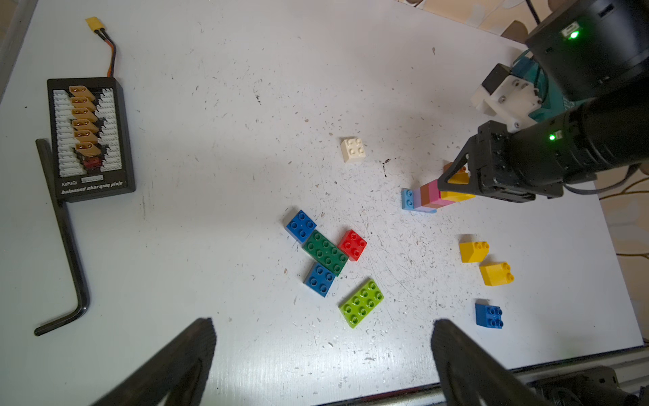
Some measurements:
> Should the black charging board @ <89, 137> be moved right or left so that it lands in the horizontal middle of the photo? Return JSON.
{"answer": "right"}
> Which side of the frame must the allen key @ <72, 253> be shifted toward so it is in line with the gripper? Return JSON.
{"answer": "right"}
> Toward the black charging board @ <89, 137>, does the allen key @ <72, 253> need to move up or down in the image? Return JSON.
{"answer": "up"}
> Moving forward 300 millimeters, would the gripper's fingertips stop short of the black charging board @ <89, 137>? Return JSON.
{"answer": false}
